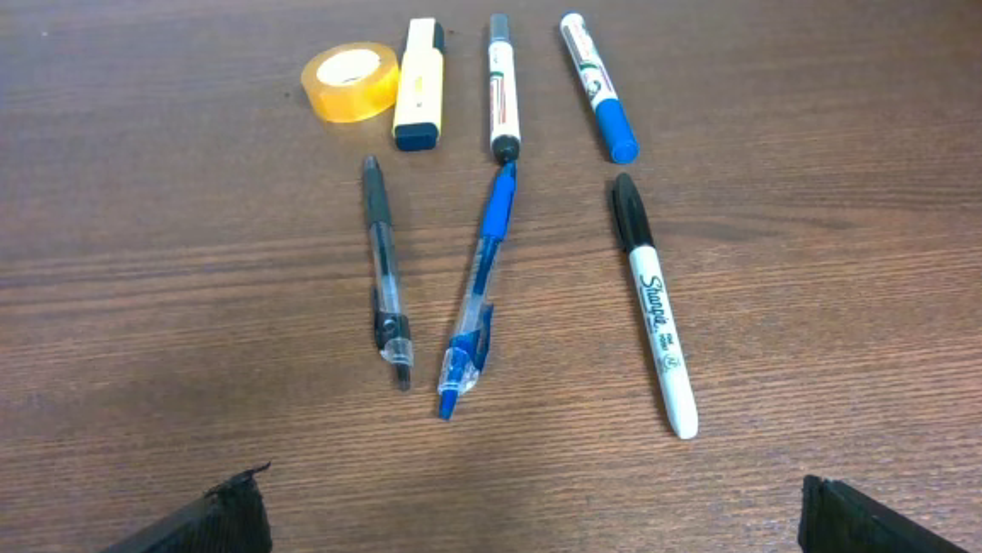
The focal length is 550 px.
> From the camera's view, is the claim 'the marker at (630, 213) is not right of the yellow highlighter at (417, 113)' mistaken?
yes
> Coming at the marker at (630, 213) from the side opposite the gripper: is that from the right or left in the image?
right
